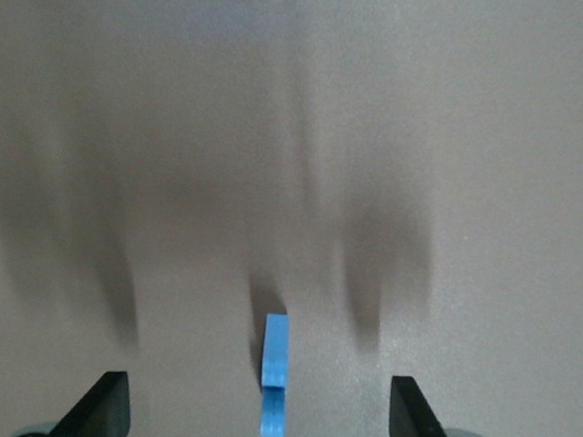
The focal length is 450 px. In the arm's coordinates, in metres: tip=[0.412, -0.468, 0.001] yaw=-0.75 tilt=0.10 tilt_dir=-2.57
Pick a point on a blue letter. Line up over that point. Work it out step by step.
Blue letter: at (275, 376)
Going straight down, the gripper lands at: (260, 397)
Offset right in the image ≈ 0.007 m
Offset up in the image ≈ 0.017 m
Image right, in the arm's axes = (cos(yaw), sin(yaw)) = (cos(-0.75), sin(-0.75)) = (0.732, -0.682)
Image up, in the arm's axes = (-sin(yaw), cos(yaw)) = (0.682, 0.732)
Move = offset right × image right + offset up × image up = 0.007 × (0.732, -0.682) + 0.017 × (0.682, 0.732) = (0.017, 0.008) m
New position = tip + move = (0.412, -0.468) + (0.017, 0.008) = (0.429, -0.460) m
Length of the move = √(0.017² + 0.008²) = 0.019 m
Lined up before moving (within 0.02 m)? 0.019 < 0.02, so yes
